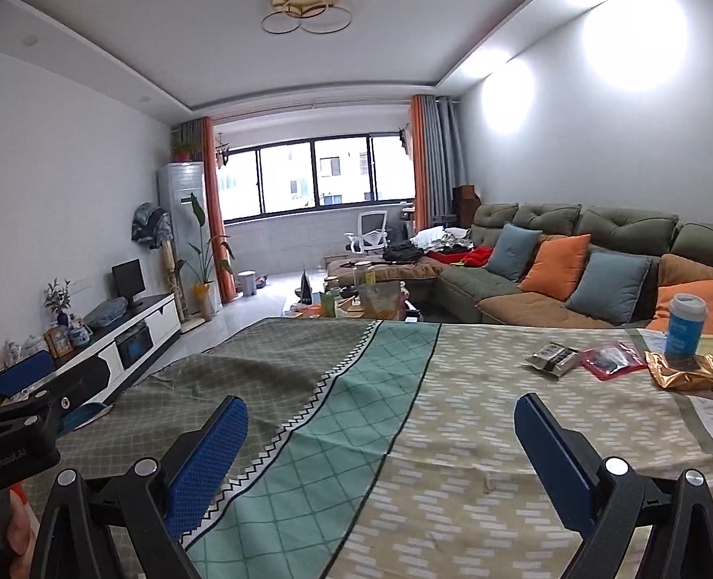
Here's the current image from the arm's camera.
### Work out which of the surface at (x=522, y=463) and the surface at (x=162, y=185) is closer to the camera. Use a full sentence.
Of the surface at (x=162, y=185) and the surface at (x=522, y=463), the one nearer the lens is the surface at (x=522, y=463).

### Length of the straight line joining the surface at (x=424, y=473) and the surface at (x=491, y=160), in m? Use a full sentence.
From the surface at (x=424, y=473) to the surface at (x=491, y=160) it is 3.33 m.

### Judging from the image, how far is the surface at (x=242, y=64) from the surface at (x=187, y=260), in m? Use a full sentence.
Going straight from the surface at (x=242, y=64) to the surface at (x=187, y=260) covers 1.94 m.

